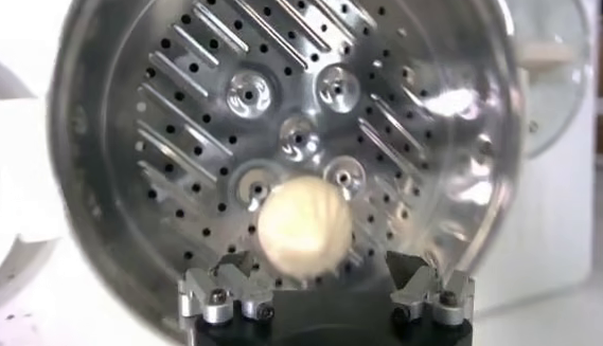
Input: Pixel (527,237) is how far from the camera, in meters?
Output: Close to 0.582 m.
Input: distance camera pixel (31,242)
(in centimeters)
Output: Approximately 37.2 cm.
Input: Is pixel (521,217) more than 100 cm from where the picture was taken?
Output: No.
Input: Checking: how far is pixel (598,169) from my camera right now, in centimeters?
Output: Looks like 100.9 cm.
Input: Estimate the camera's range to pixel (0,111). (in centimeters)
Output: It's 35.2 cm away.
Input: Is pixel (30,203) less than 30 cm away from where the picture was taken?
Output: No.
